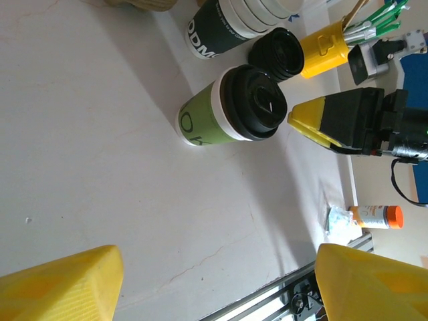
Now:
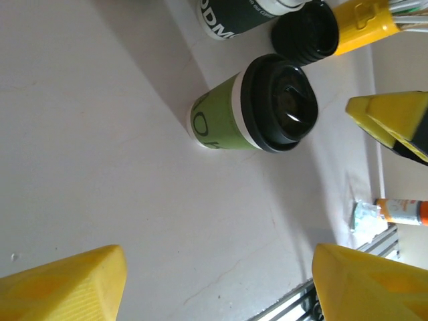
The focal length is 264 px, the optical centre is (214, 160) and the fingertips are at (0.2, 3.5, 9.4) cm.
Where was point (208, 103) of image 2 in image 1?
[193, 103]
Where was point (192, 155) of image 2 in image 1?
[180, 150]
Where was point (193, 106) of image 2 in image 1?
[181, 109]
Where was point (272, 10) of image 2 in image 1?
[244, 34]
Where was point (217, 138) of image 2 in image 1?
[200, 133]
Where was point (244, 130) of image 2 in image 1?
[223, 121]
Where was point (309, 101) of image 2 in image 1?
[279, 99]
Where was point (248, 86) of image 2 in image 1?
[229, 87]
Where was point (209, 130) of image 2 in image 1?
[193, 126]
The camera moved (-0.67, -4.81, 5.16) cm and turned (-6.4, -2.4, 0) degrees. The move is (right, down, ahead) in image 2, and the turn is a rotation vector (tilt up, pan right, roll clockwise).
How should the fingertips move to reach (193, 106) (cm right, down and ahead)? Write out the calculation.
Match in image 1: (181, 109)
Lens distortion: small
Corrected for the turn = (181, 109) rotated by (6.4, 2.4, 0) degrees = (191, 78)
Disparity in y = 78 - 106 = -28 px
Pixels from centre = 78 - 160 = -82 px
Depth = (focal length · move down - pixels from centre · move ahead) / disparity = (264 · (-4.81) - (-82) · 5.16) / (-28) = (-1269.84 - (-423.12)) / (-28) = -846.72 / (-28) = 30.2 cm
Right of the camera = (x - centre x) · depth / focal length = (193 - 214) · 30.2 / 264 = -2.4 cm
Down from the camera = (y - centre y) · depth / focal length = (106 - 160) · 30.2 / 264 = -6.2 cm
Offset = (right, down, depth) - fingertips = (-2.4, -6.2, 30.2) - (0.2, 3.5, 9.4) = (-2.6, -9.7, 20.8) cm
Would closing now pinch that exact spot? no
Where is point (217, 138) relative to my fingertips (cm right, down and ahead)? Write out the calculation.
Match in image 1: (200, 133)
Lens distortion: small
Corrected for the turn = (200, 133) rotated by (6.4, 2.4, 0) degrees = (211, 103)
Disparity in y = 103 - 138 = -35 px
Pixels from centre = 103 - 160 = -57 px
Depth = (focal length · move down - pixels from centre · move ahead) / disparity = (264 · (-4.81) - (-57) · 5.16) / (-35) = (-1269.84 - (-294.12)) / (-35) = -975.72 / (-35) = 27.9 cm
Right of the camera = (x - centre x) · depth / focal length = (217 - 214) · 27.9 / 264 = 0.3 cm
Down from the camera = (y - centre y) · depth / focal length = (138 - 160) · 27.9 / 264 = -2.3 cm
Offset = (right, down, depth) - fingertips = (0.3, -2.3, 27.9) - (0.2, 3.5, 9.4) = (0.1, -5.8, 18.5) cm
Would closing now pinch that exact spot? no
